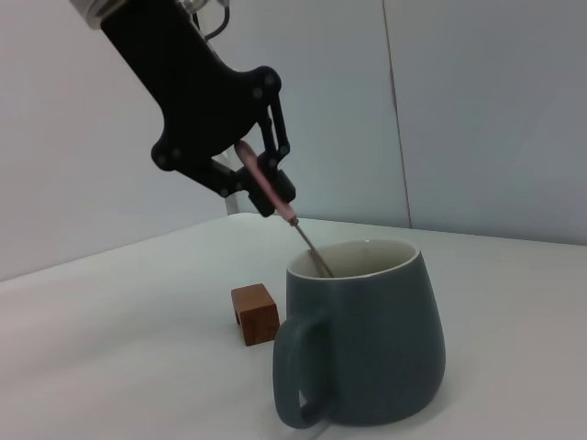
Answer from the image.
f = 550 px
Q: Distance of the wooden block from the lens? If something is missing from the image, reply null.
A: 17.1 inches
Q: Where in the image do you see a grey cup, and how far from the camera (in inches)? If something is missing from the image, reply null.
A: (367, 338), 11.4 inches
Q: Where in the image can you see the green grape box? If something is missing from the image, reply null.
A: null
